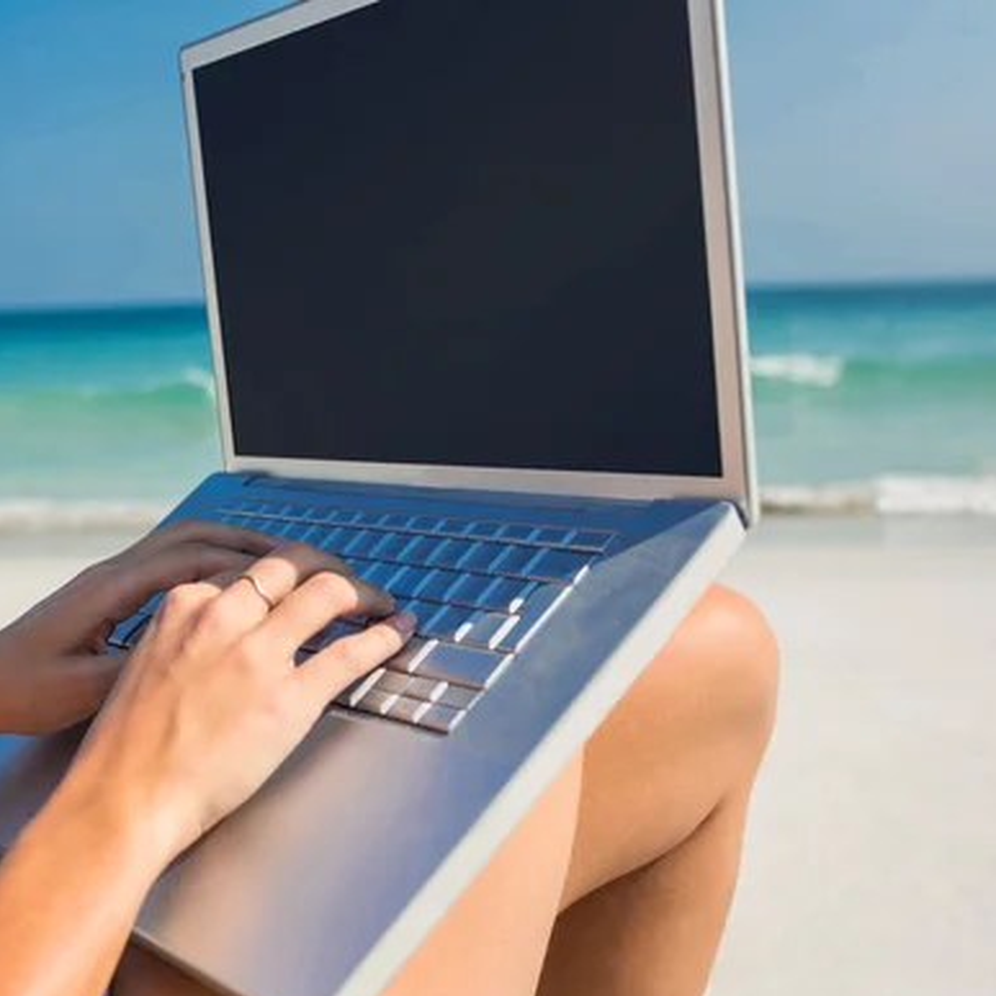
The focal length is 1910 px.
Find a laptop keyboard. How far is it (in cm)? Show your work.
Location: (438, 588)
Edge pixels: (129, 618), (562, 598)
Apparent span = √((562 - 129)² + (618 - 598)²) = 433 px
True span ≈ 26.0 cm
Depth = focal length × true span / apparent span = 1910 × 26.0 / 433 = 114.7 cm
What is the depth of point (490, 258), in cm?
128.1
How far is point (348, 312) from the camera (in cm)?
141.6
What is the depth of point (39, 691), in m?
1.21
